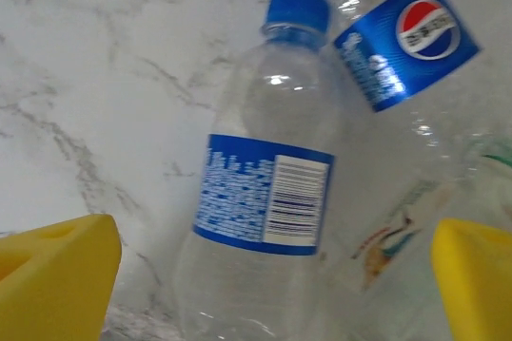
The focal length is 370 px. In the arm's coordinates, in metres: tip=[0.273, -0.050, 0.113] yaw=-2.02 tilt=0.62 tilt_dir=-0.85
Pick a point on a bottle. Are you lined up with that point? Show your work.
Bottle: at (245, 282)
Where the gripper would land if lowered straight down: (243, 204)
Offset right in the picture ≈ 0.000 m
Offset up in the picture ≈ -0.029 m
Picture right, in the arm's axes = (cos(yaw), sin(yaw)) = (cos(-2.02), sin(-2.02)) = (-0.434, -0.901)
Picture up, in the arm's axes = (-sin(yaw), cos(yaw)) = (0.901, -0.434)
Move = offset right × picture right + offset up × picture up = 0.000 × (-0.434, -0.901) + (-0.029) × (0.901, -0.434) = (-0.026, 0.013) m
Goal = tip + move = (0.273, -0.050) + (-0.026, 0.013) = (0.247, -0.037) m
Distance to move = √((-0.026)² + 0.013²) = 0.029 m
Lined up (within 0.02 m)? 0.029 ≥ 0.02, so no
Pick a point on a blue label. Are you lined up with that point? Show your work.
Blue label: at (411, 41)
Where the gripper would land if lowered straight down: (243, 204)
Offset right in the picture ≈ 0.070 m
Offset up in the picture ≈ 0.066 m
Picture right, in the arm's axes = (cos(yaw), sin(yaw)) = (cos(-2.02), sin(-2.02)) = (-0.434, -0.901)
Picture up, in the arm's axes = (-sin(yaw), cos(yaw)) = (0.901, -0.434)
Move = offset right × picture right + offset up × picture up = 0.070 × (-0.434, -0.901) + 0.066 × (0.901, -0.434) = (0.029, -0.092) m
Goal = tip + move = (0.273, -0.050) + (0.029, -0.092) = (0.302, -0.142) m
Distance to move = √(0.029² + (-0.092)²) = 0.096 m
Lined up (within 0.02 m)? 0.096 ≥ 0.02, so no
